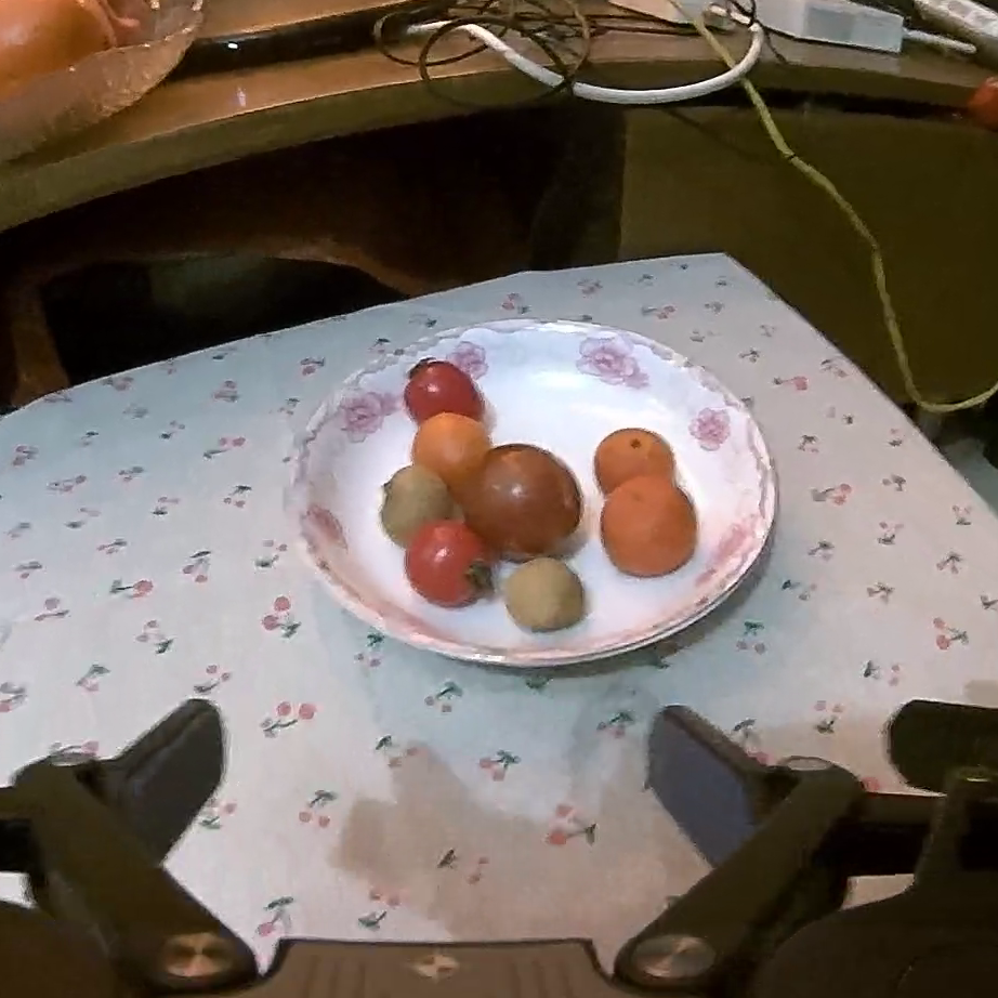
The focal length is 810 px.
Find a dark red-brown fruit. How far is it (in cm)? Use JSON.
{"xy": [521, 500], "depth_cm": 27.0}
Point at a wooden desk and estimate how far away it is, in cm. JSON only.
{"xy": [318, 134], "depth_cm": 35.3}
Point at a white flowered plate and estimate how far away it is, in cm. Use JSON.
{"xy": [738, 435], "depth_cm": 29.8}
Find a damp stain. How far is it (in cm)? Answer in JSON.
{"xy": [428, 816], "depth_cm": 23.7}
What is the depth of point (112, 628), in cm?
29.6
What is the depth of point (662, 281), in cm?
43.3
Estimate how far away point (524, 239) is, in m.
0.536
